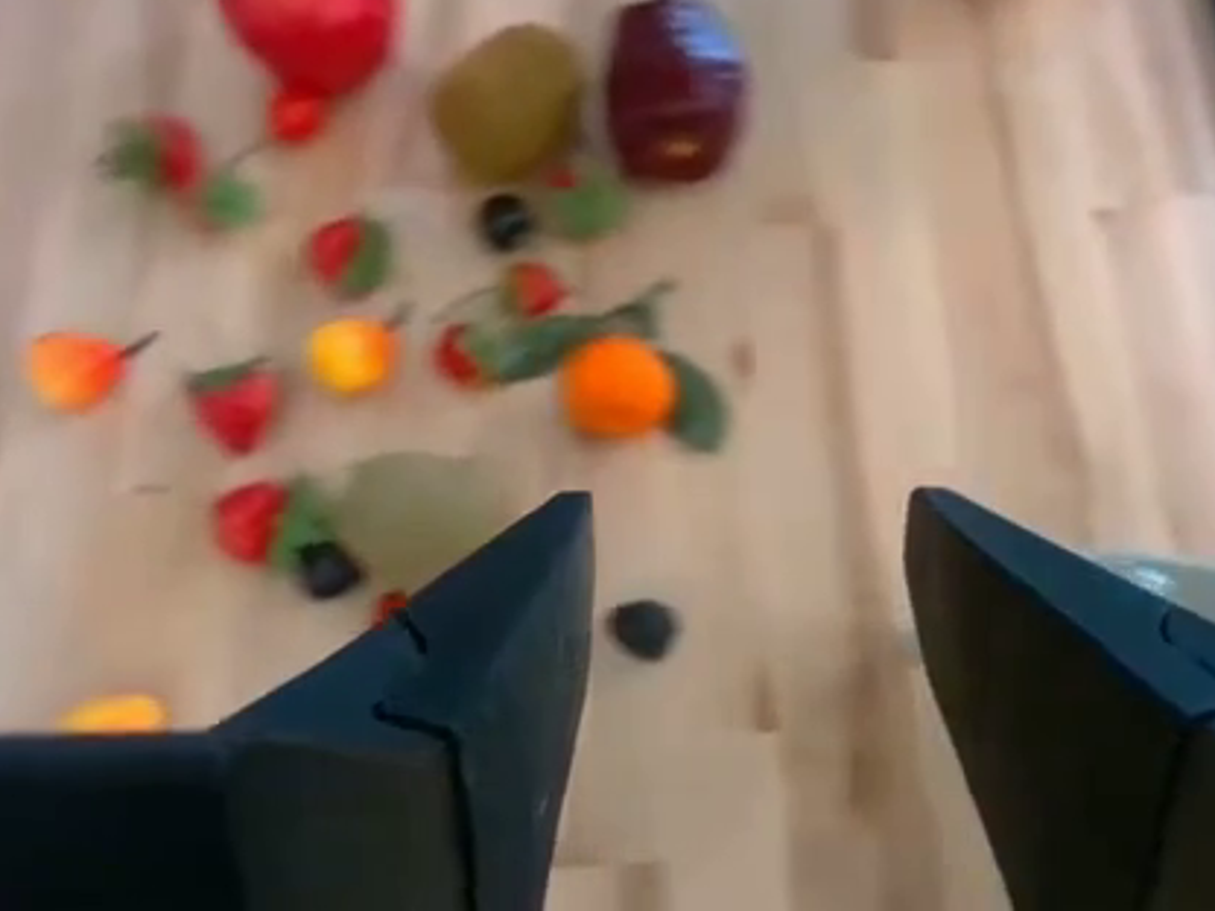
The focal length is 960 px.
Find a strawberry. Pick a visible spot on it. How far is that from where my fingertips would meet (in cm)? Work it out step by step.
Where the fingertips would meet: pixel (768, 545), depth ≈ 10.9 cm
Strawberry: pixel (229, 389), depth ≈ 36.5 cm
Forward = object depth - fingertip depth = 36.5 - 10.9 = 25.6 cm
Right of the fingertips ≈ -18.3 cm
Down from the fingertips ≈ -1.6 cm
Straight-line distance = √(forward² + right² + down²) = √(25.6² + (-18.3)² + (-1.6)²) = 31.5 cm
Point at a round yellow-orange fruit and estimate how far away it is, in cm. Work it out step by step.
Pixel: (617, 386)
Opposite edges: (559, 386), (676, 386)
Apparent span = 676 - 559 = 117 px
Physical span ≈ 4.6 cm
Distance from the camera = focal length · physical span / apparent span = 960 · 4.6 / 117 = 37.7 cm
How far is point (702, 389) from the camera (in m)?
0.408
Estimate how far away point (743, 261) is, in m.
0.435
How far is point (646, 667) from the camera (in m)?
0.370
